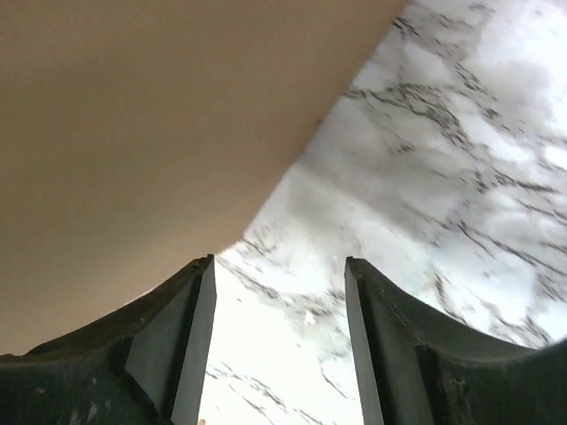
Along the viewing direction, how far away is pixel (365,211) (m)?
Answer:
Roughly 0.195 metres from the viewpoint.
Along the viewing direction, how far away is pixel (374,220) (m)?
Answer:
Roughly 0.194 metres from the viewpoint.
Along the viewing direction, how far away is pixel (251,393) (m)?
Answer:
Roughly 0.283 metres from the viewpoint.
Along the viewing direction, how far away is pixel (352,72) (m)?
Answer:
Roughly 0.175 metres from the viewpoint.
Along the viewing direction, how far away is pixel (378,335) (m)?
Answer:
Roughly 0.090 metres from the viewpoint.
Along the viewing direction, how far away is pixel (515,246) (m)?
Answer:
Roughly 0.162 metres from the viewpoint.
